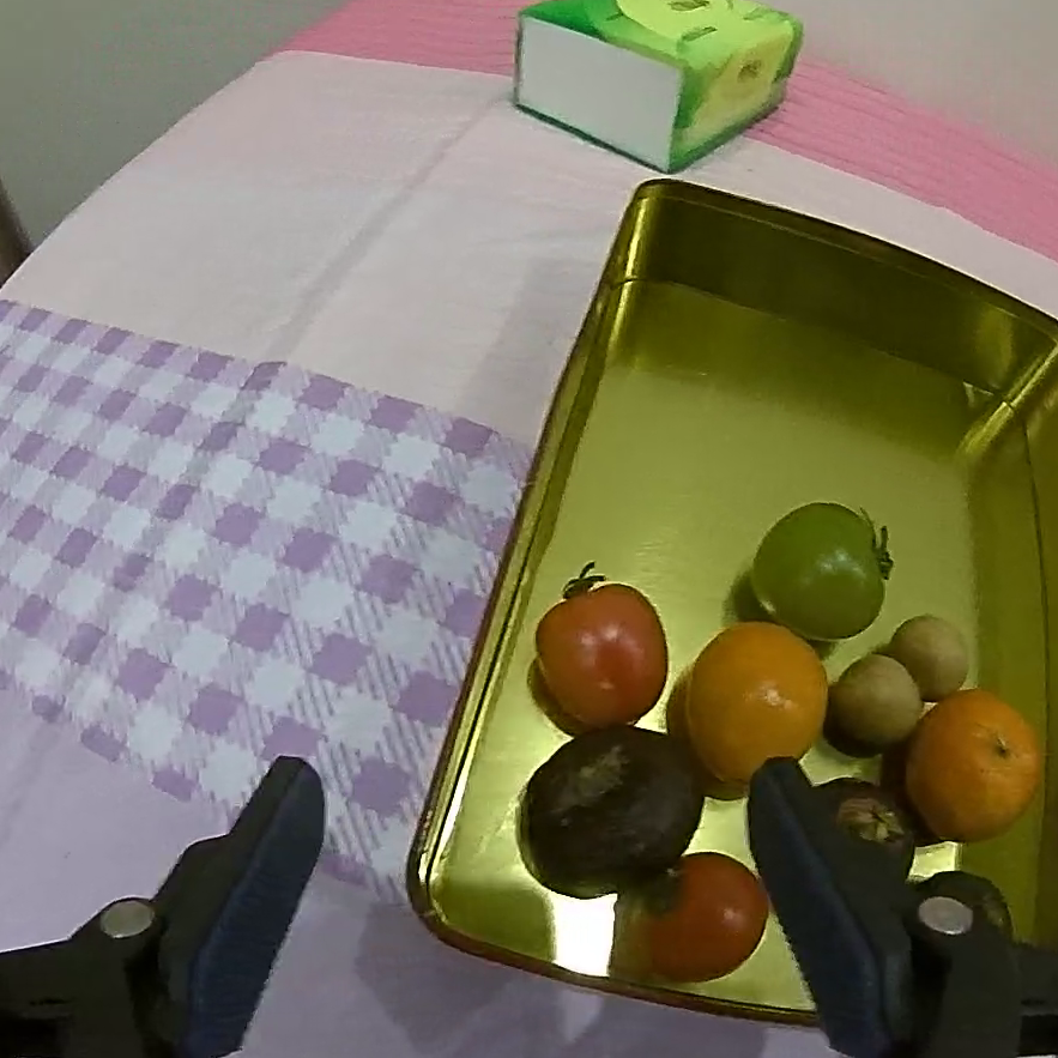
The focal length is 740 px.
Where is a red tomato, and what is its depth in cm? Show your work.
Pixel: (603, 652)
Opposite edges: (535, 650), (668, 660)
Size in the image = sqrt((668 - 535)**2 + (660 - 650)**2) = 133 px
Physical size ~ 3.2 cm
Distance = focal length * physical size / size in the image = 740 * 3.2 / 133 = 17.8 cm
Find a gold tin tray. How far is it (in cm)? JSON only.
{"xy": [794, 266], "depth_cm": 23.6}
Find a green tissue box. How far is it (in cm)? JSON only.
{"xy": [659, 68], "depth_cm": 26.2}
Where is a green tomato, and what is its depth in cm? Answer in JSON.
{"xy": [821, 568], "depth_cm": 18.0}
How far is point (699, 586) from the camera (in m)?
0.206
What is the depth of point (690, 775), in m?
0.158
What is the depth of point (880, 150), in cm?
34.2
